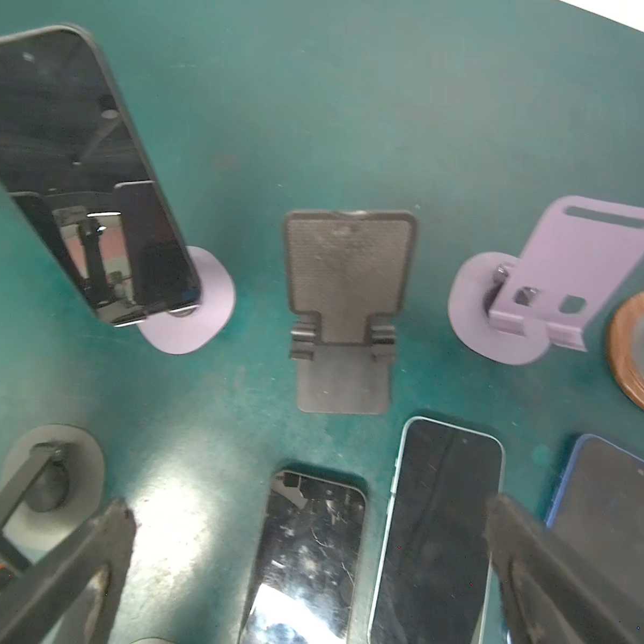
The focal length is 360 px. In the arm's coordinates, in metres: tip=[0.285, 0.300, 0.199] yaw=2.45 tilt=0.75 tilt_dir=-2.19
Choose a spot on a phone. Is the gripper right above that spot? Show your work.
Phone: at (57, 167)
Spot straight below the gripper: (319, 456)
Gap right in the image ~ -0.128 m
Gap up in the image ~ 0.141 m
Image right, in the arm's axes = (cos(yaw), sin(yaw)) = (cos(2.45), sin(2.45)) = (-0.770, 0.638)
Image up, in the arm's axes = (-sin(yaw), cos(yaw)) = (-0.638, -0.770)
Move = gap right * image right + gap up * image up = -0.128 * (-0.770, 0.638) + 0.141 * (-0.638, -0.770) = (0.009, -0.190) m
New position = tip + move = (0.285, 0.300) + (0.009, -0.190) = (0.294, 0.110) m
Distance to move = sqrt(0.009**2 + (-0.190)**2) = 0.190 m
Lined up (within 0.02 m)? 0.190 >= 0.02, so no
